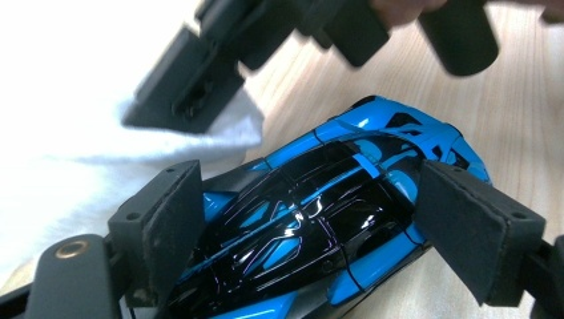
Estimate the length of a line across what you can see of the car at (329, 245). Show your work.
Physical size: about 6.2 cm
Edge pixels: (280, 149), (359, 301)
Apparent size = sqrt((359 - 280)^2 + (301 - 149)^2) = 171 px
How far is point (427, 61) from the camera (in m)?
0.189
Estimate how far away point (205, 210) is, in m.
0.094
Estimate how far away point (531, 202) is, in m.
0.131
